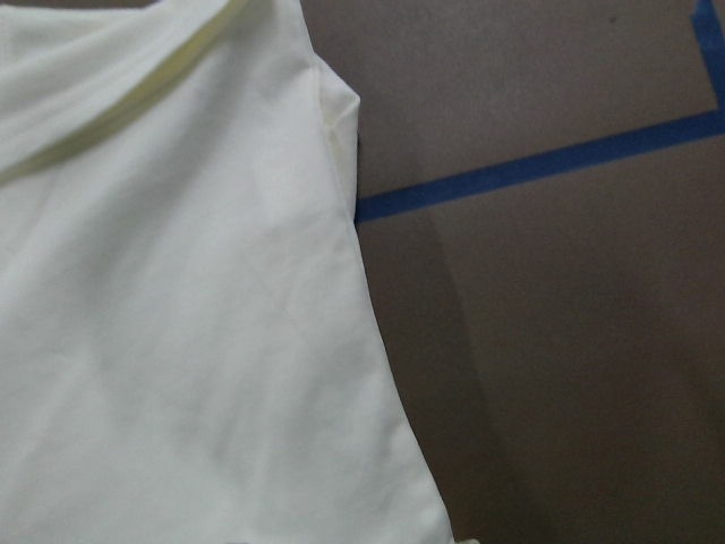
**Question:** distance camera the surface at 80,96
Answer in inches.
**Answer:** The depth is 8 inches.

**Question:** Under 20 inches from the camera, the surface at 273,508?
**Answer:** Yep

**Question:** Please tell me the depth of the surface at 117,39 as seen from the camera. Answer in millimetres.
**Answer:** It's roughly 214 millimetres from the lens.

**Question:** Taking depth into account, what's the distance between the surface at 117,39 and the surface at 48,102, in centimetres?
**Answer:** 4 centimetres

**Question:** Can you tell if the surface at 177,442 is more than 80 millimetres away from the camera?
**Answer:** Yep

